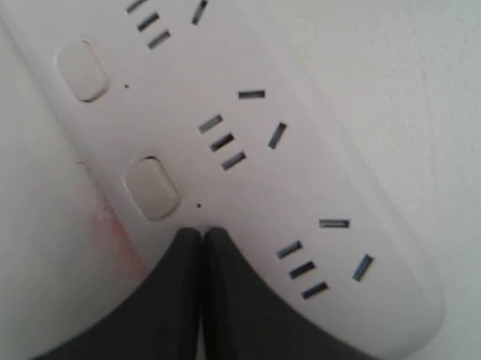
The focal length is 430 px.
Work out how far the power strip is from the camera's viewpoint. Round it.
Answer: 0.12 m
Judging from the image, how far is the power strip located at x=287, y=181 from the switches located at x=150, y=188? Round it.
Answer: 0.04 m
